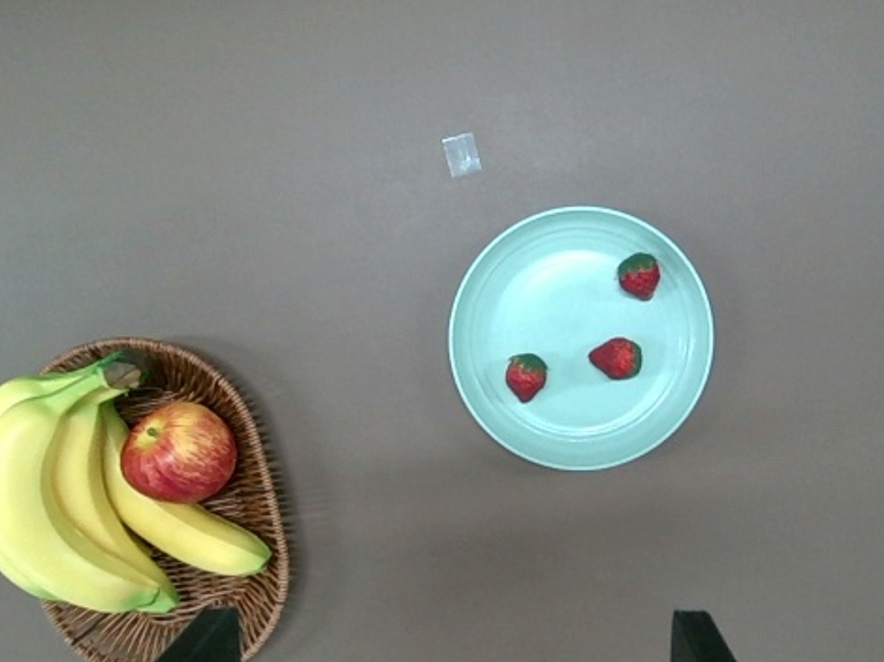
Does pointing the jaws straight at the plate seen at (542,294) require an upward or a downward shift in the gripper camera image? Use a full sentence.
=> Aiming the end effector at the plate seen at (542,294) requires, in the camera image, a move up.
How far are you from the strawberry seen at (617,356)? Measure from the fingertips. Measure in meters. Use a full sentence.
=> The strawberry seen at (617,356) lies roughly 0.390 m from the fingertips.
Does the plate seen at (542,294) lie left or right of the jaws? Use a full sentence.
=> Aligning the TCP with the plate seen at (542,294) requires a shift to the right.
Ignoring left-right and up-down, how far ahead of the fingers along the gripper's axis is the plate seen at (542,294)? Measure in meters. Use a full sentence.
=> The approach-axis offset between the TCP and the plate seen at (542,294) is 0.406 m.
